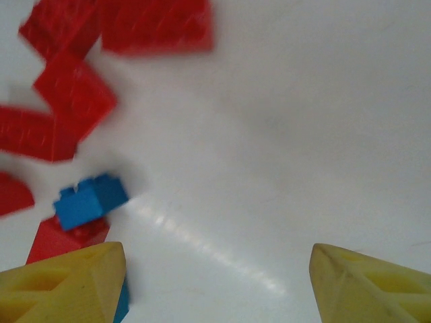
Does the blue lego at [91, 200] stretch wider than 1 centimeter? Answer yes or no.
yes
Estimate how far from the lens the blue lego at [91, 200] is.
approximately 15.7 centimeters
